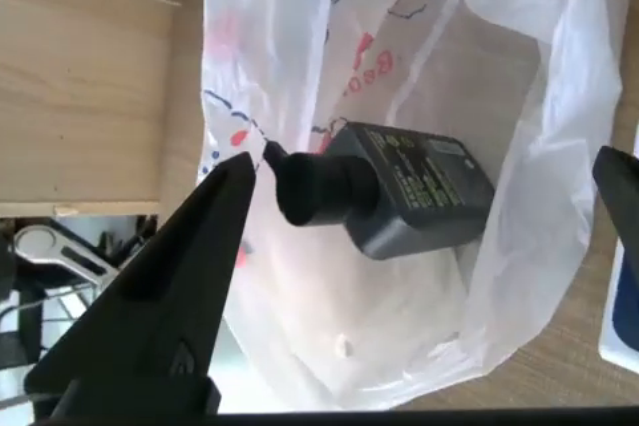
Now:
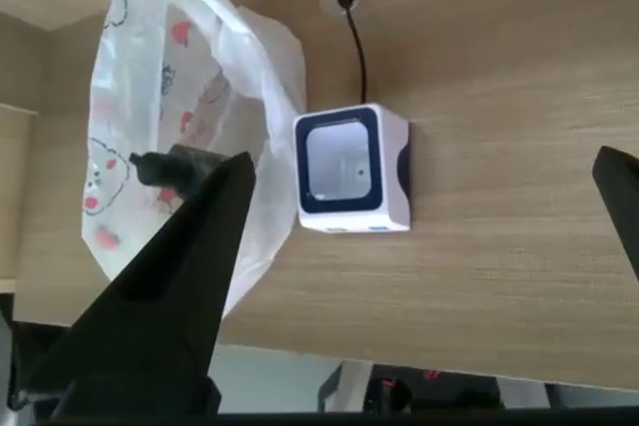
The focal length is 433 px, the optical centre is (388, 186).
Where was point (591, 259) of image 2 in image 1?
out of view
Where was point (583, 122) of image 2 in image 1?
out of view
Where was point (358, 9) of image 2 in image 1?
out of view
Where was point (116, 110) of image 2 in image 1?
[248, 39]
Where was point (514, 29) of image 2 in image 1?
out of view
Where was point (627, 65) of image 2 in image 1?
out of view
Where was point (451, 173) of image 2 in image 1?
out of view
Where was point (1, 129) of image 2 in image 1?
[140, 22]
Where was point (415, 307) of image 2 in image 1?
out of view
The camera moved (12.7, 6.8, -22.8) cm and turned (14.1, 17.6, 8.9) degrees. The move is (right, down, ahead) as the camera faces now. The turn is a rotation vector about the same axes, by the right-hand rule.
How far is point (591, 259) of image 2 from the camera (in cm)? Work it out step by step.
Match in image 1: out of view, so can't triangulate
Depth by eye ≈ 33.0 cm
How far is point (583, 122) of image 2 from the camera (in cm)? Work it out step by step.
Match in image 1: out of view, so can't triangulate
Depth by eye ≈ 34.9 cm
